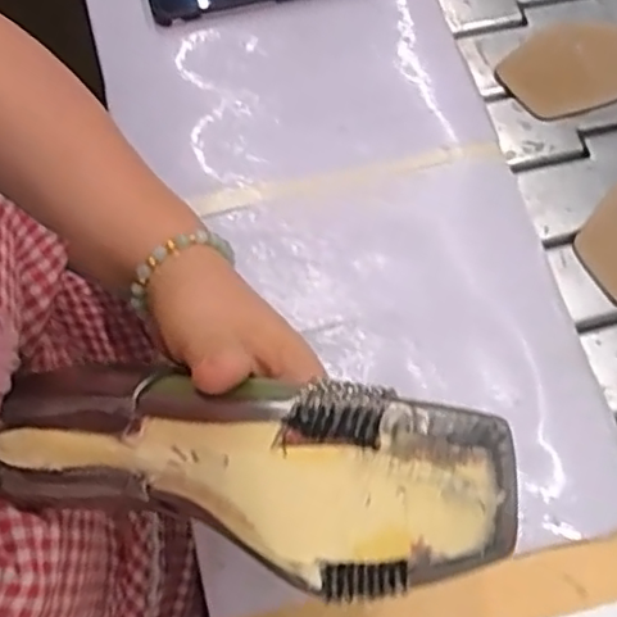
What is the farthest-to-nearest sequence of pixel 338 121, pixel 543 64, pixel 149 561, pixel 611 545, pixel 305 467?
pixel 543 64
pixel 338 121
pixel 149 561
pixel 611 545
pixel 305 467

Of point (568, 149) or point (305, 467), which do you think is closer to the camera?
point (305, 467)

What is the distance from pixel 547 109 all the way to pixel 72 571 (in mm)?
445

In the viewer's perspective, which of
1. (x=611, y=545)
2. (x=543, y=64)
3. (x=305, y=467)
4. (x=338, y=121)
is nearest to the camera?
(x=305, y=467)

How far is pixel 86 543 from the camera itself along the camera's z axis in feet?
1.25

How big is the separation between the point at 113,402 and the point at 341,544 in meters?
0.10

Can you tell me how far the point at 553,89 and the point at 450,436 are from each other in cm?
37.9

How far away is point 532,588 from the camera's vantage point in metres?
0.40

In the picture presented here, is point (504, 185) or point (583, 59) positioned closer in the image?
point (504, 185)

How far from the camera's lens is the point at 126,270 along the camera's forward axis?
1.253 feet

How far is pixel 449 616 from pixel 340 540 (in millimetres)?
144

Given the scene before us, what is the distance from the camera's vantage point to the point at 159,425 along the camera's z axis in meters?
0.30

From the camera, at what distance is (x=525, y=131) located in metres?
0.56

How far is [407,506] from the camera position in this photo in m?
0.29

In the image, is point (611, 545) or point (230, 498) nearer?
point (230, 498)

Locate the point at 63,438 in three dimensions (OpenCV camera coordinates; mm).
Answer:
(-100, 53, 323)

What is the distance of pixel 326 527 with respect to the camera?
0.28m

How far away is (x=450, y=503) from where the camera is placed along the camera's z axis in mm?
293

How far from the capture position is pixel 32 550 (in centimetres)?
33.4

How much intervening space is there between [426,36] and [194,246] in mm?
281

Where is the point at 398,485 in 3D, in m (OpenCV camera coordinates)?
(0.033, 0.065, 0.286)

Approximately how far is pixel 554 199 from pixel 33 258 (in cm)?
36.4

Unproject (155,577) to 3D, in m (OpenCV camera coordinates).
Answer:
(-0.088, 0.156, 0.460)
